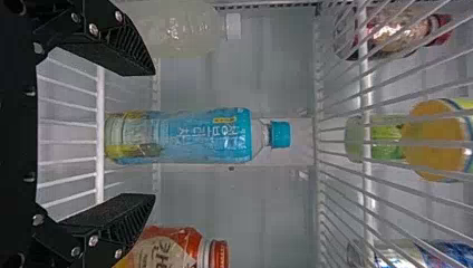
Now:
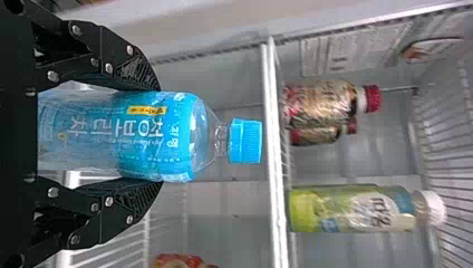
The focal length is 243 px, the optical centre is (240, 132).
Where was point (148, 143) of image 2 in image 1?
moved
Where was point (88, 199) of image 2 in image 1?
on the gripper
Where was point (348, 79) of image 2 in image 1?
out of view
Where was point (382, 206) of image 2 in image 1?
out of view
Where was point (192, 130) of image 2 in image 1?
moved
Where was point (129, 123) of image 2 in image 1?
moved
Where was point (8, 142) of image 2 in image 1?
on the gripper
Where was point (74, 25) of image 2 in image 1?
moved
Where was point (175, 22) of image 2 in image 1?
out of view
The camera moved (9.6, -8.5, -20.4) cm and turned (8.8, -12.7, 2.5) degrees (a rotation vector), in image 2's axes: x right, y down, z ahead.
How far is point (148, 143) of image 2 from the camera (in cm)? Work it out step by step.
Match in image 1: it moved, so can't triangulate
Depth by eye ≈ 15.3 cm
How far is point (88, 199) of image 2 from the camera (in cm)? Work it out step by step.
Match in image 1: it moves with the camera, so can't triangulate
Depth by eye ≈ 11.4 cm
